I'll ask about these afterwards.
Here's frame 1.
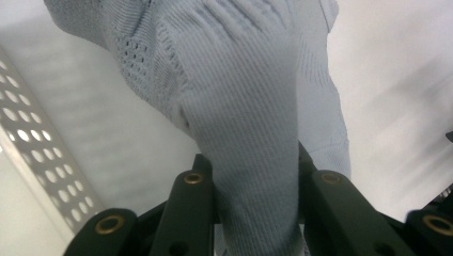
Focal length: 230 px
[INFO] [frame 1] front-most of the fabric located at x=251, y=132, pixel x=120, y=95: fabric located at x=251, y=132
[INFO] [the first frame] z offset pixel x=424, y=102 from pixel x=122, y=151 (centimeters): 10.7
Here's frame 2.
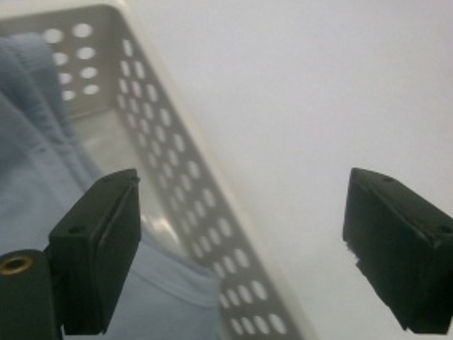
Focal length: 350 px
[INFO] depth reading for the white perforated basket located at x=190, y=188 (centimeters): 17.1
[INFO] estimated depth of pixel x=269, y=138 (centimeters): 26.9
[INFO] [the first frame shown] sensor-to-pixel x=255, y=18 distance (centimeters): 6.6
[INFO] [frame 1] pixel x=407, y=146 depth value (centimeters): 31.2
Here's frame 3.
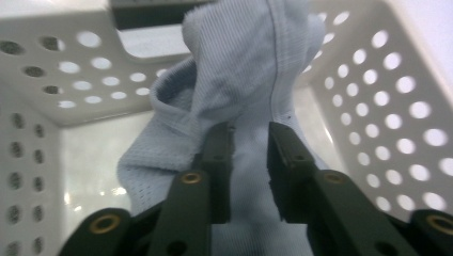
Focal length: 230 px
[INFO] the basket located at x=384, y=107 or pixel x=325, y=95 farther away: pixel x=325, y=95
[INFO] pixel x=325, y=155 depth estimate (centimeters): 17.5
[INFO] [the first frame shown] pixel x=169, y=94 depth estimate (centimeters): 8.0
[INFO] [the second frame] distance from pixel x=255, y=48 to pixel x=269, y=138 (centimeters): 8.8
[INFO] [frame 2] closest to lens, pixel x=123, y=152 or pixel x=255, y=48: pixel x=123, y=152
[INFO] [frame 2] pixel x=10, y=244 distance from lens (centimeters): 18.1
